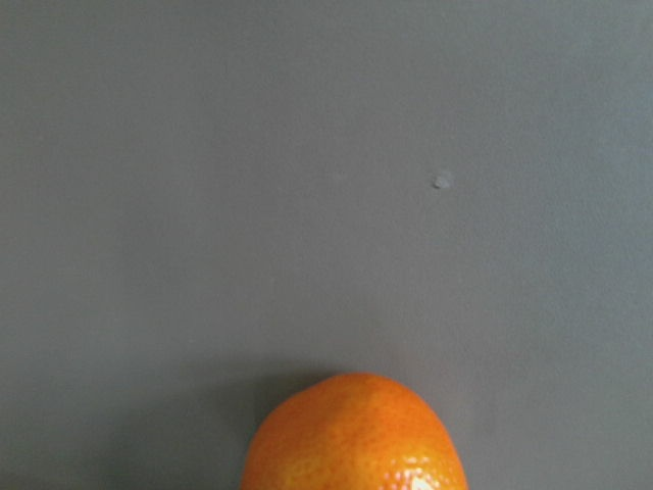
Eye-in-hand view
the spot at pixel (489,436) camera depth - 6.9 inches.
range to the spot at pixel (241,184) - 6.4 inches.
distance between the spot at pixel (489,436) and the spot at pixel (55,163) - 7.3 inches.
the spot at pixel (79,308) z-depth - 6.8 inches.
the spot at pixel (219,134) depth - 6.3 inches.
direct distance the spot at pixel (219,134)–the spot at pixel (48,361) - 4.2 inches.
